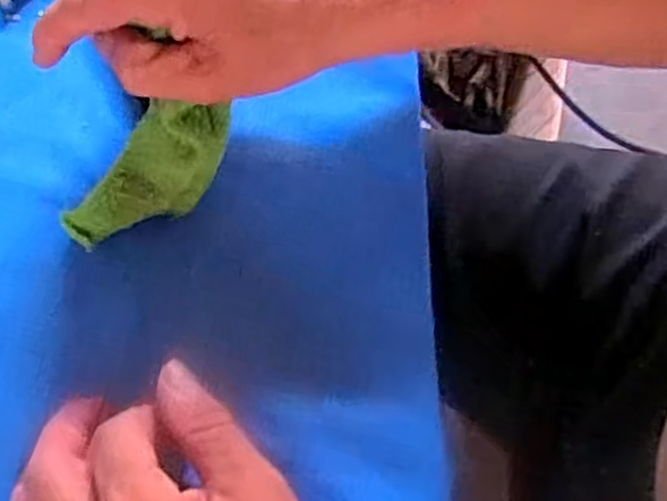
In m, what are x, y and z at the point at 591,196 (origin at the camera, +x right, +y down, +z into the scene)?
(0.150, -0.035, 0.487)

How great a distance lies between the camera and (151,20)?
28.1 cm

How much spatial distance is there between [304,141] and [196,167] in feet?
0.188

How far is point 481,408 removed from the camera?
489mm

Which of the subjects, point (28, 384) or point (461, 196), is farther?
point (461, 196)

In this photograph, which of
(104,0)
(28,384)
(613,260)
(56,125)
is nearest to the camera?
(104,0)

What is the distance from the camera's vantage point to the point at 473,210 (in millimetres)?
498

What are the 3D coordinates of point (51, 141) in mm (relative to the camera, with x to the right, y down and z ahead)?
(-135, -52, 341)

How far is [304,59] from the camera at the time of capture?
30.7cm

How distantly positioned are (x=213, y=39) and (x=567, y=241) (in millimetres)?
285

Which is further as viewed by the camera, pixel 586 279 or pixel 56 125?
pixel 586 279

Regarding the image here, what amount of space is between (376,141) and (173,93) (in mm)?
104

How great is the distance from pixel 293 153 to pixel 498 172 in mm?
188

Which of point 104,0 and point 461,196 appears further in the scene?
point 461,196

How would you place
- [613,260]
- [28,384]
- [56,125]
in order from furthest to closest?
[613,260] > [56,125] > [28,384]

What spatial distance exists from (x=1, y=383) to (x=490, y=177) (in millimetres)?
321

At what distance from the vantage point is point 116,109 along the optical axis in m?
0.347

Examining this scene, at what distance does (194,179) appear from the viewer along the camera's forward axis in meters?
0.328

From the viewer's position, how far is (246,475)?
0.272 meters

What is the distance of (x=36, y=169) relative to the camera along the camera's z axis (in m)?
0.336

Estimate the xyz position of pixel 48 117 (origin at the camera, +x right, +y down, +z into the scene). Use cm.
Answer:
(-13.8, -6.4, 34.3)

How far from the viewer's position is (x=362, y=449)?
1.050 feet
